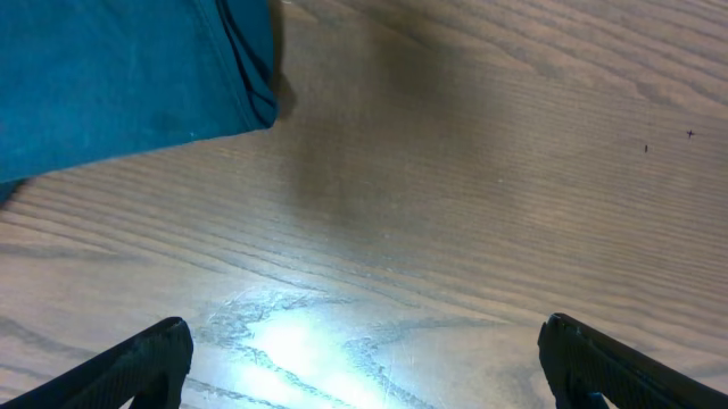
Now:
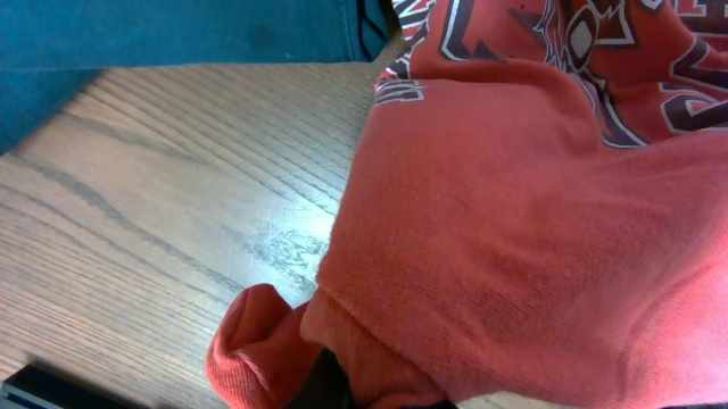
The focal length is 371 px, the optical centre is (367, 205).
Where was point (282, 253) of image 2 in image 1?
[226, 329]
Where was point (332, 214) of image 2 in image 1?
[268, 275]
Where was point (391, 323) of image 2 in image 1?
moved
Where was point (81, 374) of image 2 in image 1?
out of view
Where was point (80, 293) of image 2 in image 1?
out of view
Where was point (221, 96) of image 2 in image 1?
[139, 191]
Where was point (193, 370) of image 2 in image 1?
out of view
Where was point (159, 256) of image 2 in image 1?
hidden
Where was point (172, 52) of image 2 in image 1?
[85, 150]
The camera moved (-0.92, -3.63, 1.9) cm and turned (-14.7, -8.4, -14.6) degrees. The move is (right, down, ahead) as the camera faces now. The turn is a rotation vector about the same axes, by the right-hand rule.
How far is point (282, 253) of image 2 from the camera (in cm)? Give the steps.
In image 1: (226, 329)
Lens distortion: small
Corrected for the turn = (226, 329) rotated by (14.7, 8.4, 14.6) degrees = (277, 198)
Parallax in y = 198 - 253 = -55 px
Pixels from centre = 198 - 205 = -7 px
Depth = (focal length * move down - pixels from centre * move ahead) / parallax = (371 * (-3.63) - (-7) * 1.9) / (-55) = (-1346.73 - (-13.3)) / (-55) = -1333.43 / (-55) = 24.2 cm
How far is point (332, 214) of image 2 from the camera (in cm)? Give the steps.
In image 1: (268, 275)
Lens distortion: small
Corrected for the turn = (268, 275) rotated by (14.7, 8.4, 14.6) degrees = (323, 160)
Parallax in y = 160 - 214 = -54 px
Pixels from centre = 160 - 205 = -45 px
Depth = (focal length * move down - pixels from centre * move ahead) / parallax = (371 * (-3.63) - (-45) * 1.9) / (-54) = (-1346.73 - (-85.5)) / (-54) = -1261.23 / (-54) = 23.4 cm
